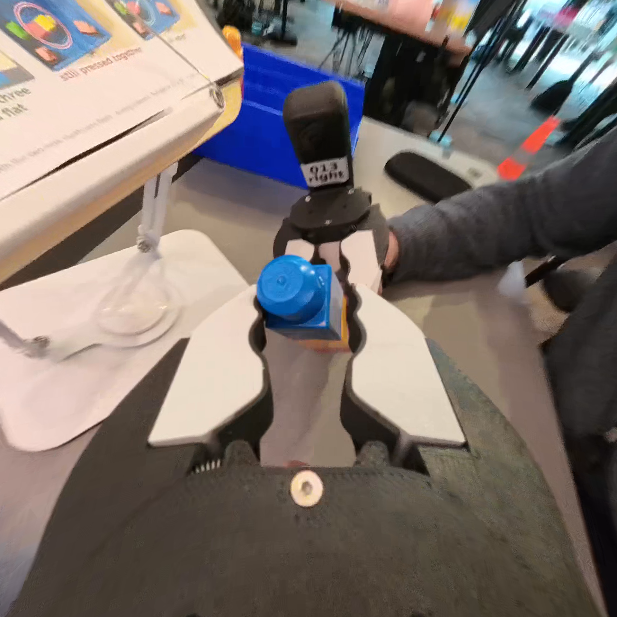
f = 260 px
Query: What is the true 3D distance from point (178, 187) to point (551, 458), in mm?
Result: 572 millimetres
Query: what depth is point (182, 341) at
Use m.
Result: 0.090 metres
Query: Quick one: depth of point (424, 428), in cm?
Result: 6.3 centimetres
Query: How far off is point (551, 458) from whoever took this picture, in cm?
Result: 27.5 centimetres
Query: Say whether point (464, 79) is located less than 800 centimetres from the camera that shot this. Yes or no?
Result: yes
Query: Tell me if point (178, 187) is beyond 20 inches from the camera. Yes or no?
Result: no
